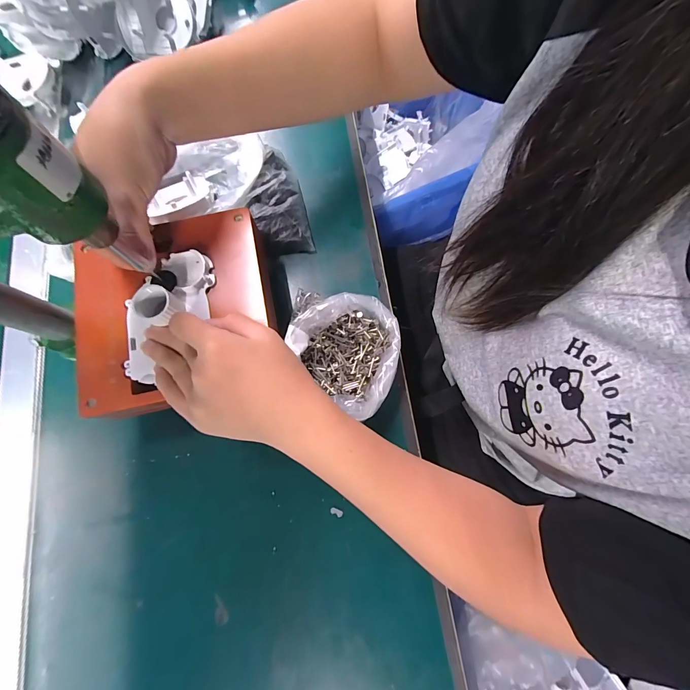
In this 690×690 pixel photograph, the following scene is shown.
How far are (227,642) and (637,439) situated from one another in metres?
0.335

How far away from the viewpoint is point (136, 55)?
1.310 ft

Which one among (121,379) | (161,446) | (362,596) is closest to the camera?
(121,379)

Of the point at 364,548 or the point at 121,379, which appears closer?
the point at 121,379

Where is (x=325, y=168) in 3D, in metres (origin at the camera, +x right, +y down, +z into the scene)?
(-0.022, -0.197, 0.377)

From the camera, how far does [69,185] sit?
0.511 feet

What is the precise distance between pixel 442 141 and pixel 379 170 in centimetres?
16.1

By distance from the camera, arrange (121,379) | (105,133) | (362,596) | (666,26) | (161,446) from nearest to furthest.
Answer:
(666,26), (105,133), (121,379), (362,596), (161,446)

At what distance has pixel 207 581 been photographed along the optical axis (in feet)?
0.947

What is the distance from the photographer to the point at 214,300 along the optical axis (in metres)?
0.275

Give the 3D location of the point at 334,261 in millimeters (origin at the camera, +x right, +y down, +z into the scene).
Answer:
(-11, -88, 357)

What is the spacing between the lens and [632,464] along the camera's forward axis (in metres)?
0.191

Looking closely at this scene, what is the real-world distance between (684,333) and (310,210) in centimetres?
32.5

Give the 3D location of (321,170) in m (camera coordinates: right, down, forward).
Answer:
(-0.026, -0.195, 0.376)

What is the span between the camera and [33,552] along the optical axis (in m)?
0.290

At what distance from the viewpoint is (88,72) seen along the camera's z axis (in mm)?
418

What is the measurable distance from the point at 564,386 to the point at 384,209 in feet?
1.404

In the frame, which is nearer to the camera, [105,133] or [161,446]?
[105,133]

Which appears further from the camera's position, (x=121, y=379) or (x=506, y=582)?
(x=121, y=379)

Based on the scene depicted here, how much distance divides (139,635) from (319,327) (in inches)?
11.65

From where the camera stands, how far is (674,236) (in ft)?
0.569

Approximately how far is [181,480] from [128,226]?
218 millimetres

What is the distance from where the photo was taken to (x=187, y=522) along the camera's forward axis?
0.980 ft
